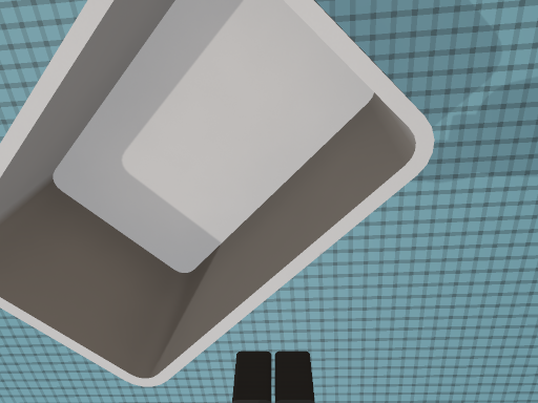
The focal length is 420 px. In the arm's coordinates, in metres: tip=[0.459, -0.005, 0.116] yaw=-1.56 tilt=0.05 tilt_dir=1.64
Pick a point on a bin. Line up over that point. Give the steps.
Bin: pixel (190, 172)
Spot straight below the gripper: (278, 285)
Error right in the picture ≈ -0.053 m
Error up in the picture ≈ 0.014 m
Picture right, in the arm's axes = (cos(yaw), sin(yaw)) = (cos(-1.56), sin(-1.56)) = (0.011, -1.000)
Picture up, in the arm's axes = (-sin(yaw), cos(yaw)) = (1.000, 0.011)
Move = error right * picture right + error up * picture up = -0.053 * (0.011, -1.000) + 0.014 * (1.000, 0.011) = (0.013, 0.053) m
Target = tip + move = (0.459, -0.005) + (0.013, 0.053) = (0.472, 0.048) m
Distance to move = sqrt(0.013^2 + 0.053^2) = 0.055 m
Lined up to begin with (within 0.02 m)? 0.055 >= 0.02, so no
